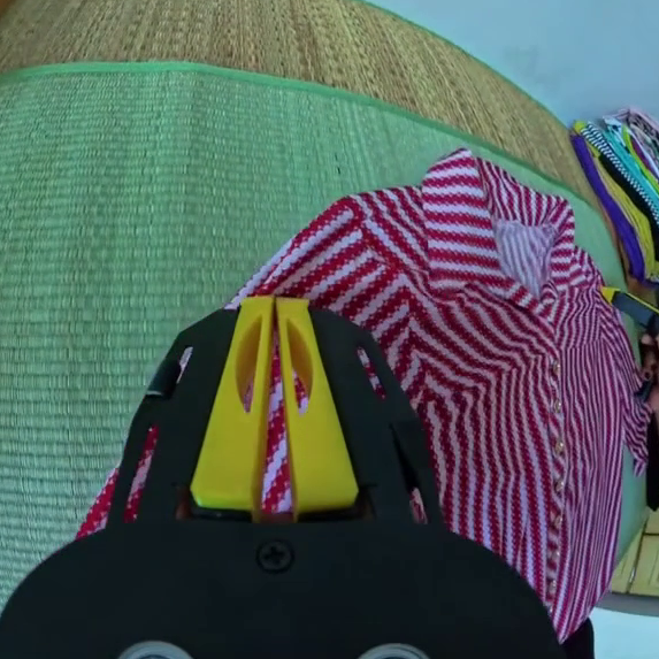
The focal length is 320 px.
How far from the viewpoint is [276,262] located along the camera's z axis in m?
0.195

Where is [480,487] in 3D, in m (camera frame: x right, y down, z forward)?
(0.127, 0.128, 0.235)

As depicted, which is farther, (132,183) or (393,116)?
(393,116)

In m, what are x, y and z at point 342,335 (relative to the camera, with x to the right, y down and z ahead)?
(0.004, 0.002, 0.105)

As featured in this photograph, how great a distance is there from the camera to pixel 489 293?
277 millimetres

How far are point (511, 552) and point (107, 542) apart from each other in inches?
13.51

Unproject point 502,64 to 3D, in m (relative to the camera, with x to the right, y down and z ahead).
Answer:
(0.370, -0.511, 0.465)

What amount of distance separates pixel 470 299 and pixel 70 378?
295mm

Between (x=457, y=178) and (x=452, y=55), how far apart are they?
35.9cm

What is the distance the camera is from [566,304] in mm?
350

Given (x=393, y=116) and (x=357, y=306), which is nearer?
(x=357, y=306)

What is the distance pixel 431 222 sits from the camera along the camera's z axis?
258 mm

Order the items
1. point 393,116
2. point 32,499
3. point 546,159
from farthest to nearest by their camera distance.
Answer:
1. point 546,159
2. point 393,116
3. point 32,499

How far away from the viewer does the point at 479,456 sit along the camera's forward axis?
0.786 ft

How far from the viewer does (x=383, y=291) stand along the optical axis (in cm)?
22.4

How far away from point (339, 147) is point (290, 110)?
0.052 metres

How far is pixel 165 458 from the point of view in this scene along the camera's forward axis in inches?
2.52

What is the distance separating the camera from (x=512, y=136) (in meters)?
0.410

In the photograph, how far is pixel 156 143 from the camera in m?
0.178

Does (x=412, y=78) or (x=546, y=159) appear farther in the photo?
(x=546, y=159)

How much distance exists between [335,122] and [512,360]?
265 millimetres

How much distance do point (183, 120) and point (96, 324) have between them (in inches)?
6.27

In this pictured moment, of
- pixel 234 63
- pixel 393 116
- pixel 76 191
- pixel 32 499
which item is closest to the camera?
pixel 32 499
